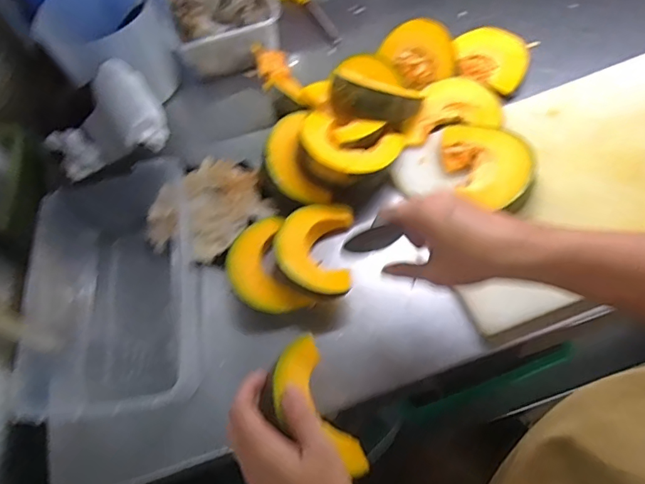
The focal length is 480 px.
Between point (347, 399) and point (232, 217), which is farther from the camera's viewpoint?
point (232, 217)

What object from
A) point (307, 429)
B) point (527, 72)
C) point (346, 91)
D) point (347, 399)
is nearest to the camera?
point (307, 429)

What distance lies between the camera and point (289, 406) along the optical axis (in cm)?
36.5

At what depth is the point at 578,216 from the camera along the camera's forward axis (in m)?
0.52

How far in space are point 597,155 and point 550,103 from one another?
0.285 ft

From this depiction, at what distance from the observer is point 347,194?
0.57 meters

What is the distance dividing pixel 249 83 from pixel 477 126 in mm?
348

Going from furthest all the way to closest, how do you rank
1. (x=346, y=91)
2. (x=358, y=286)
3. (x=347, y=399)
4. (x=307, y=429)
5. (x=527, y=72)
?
1. (x=527, y=72)
2. (x=346, y=91)
3. (x=358, y=286)
4. (x=347, y=399)
5. (x=307, y=429)

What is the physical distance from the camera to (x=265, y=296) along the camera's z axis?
1.655 ft

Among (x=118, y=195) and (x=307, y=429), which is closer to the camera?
(x=307, y=429)

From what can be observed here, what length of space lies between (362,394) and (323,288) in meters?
0.11

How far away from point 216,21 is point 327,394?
1.828ft

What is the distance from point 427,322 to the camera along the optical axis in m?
0.49

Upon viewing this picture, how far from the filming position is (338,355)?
477mm

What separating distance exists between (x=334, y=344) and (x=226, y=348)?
0.381ft

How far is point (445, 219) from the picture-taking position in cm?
38.1

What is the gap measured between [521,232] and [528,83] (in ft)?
1.14

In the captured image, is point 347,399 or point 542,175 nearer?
point 347,399

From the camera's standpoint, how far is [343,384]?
18.17 inches

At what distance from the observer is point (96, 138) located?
0.63m

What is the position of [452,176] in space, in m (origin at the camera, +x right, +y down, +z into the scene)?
(0.147, -0.074, 0.548)

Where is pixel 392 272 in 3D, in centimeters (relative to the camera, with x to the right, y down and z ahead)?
(6.2, 2.7, 43.4)

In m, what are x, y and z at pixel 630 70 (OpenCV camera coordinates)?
(0.379, -0.210, 0.595)
